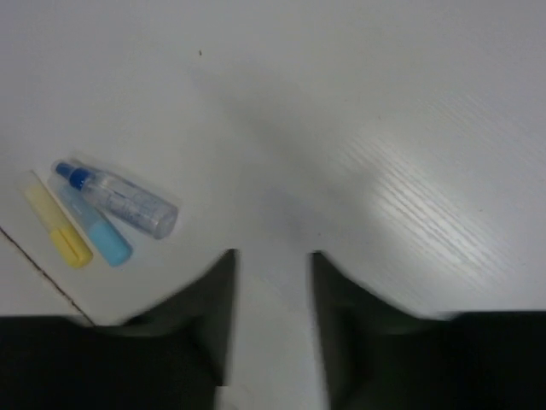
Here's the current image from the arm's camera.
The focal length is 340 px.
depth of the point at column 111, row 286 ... 0.34 meters.
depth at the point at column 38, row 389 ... 0.03 meters.
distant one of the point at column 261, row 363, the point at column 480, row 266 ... The point at column 261, row 363.
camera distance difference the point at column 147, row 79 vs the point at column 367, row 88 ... 0.05 meters.
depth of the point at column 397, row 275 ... 0.28 meters.
